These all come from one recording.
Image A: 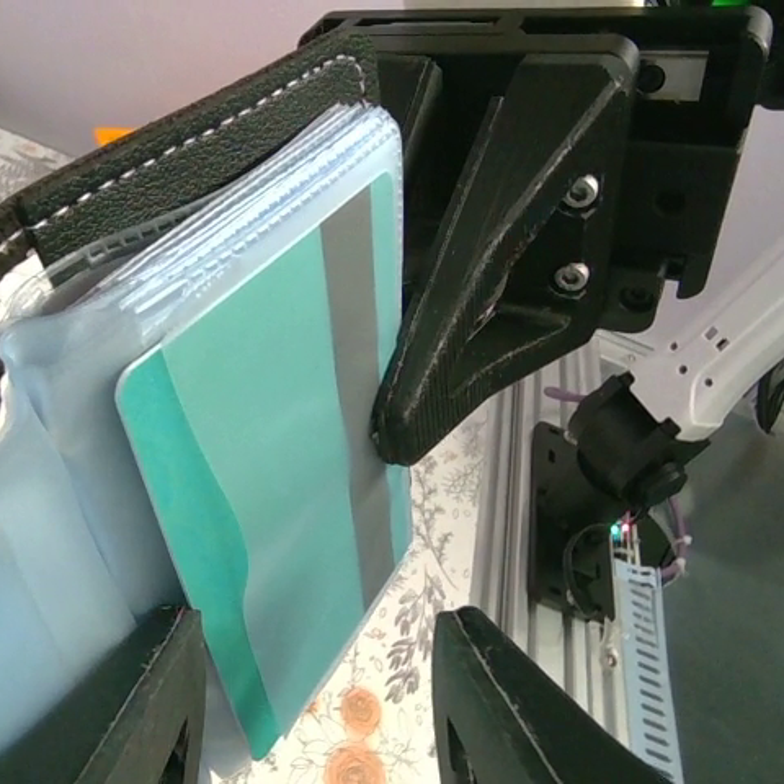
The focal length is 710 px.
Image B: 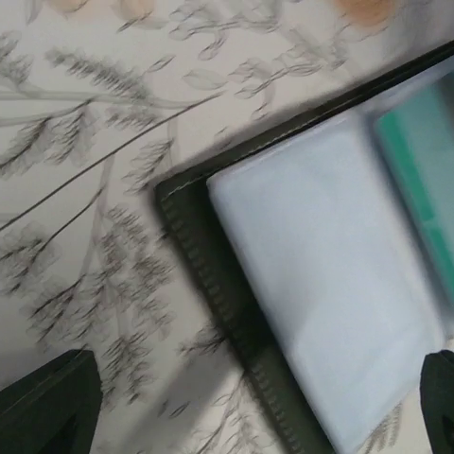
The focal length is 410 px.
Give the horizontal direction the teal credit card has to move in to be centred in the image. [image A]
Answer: right
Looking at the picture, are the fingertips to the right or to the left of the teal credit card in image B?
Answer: left
